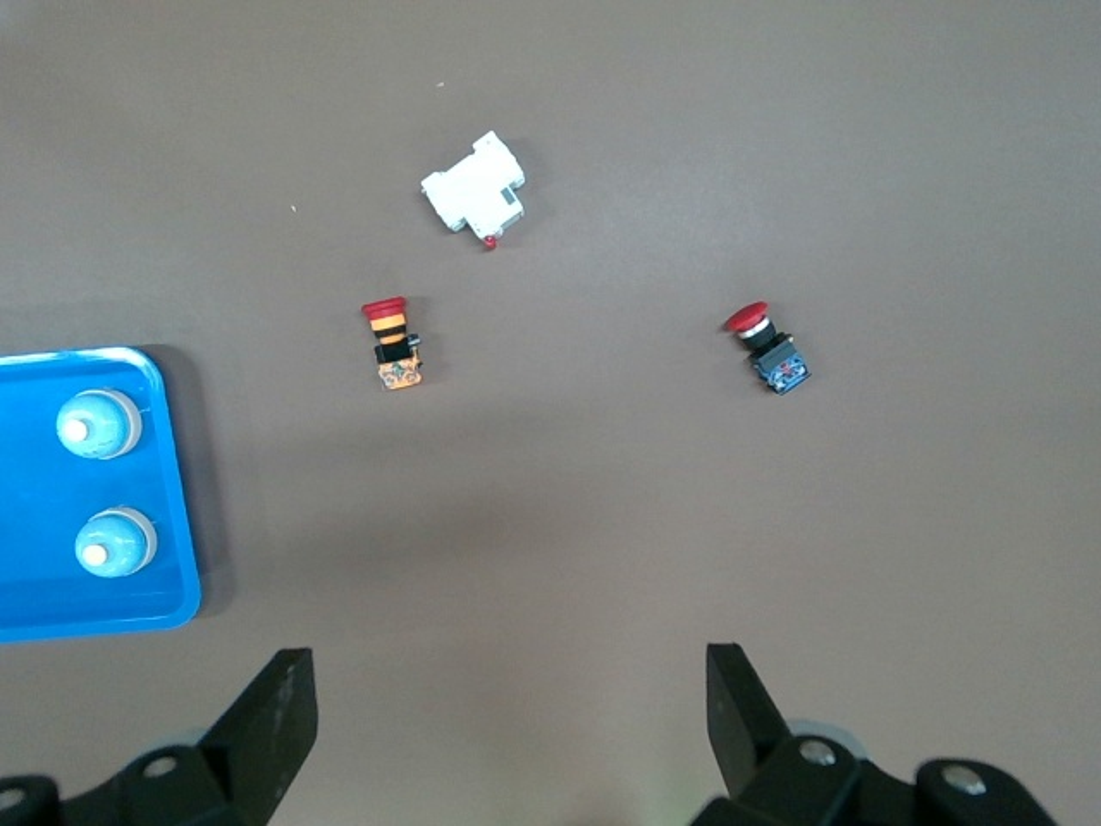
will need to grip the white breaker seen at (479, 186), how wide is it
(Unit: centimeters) approx. 7.8 cm
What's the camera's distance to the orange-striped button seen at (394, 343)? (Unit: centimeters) approx. 57.3 cm
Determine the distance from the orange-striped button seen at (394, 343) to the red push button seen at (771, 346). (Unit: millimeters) approx. 326 mm
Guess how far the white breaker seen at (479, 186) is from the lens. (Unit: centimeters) approx. 54.6 cm
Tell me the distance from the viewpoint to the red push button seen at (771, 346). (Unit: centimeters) approx. 57.7 cm
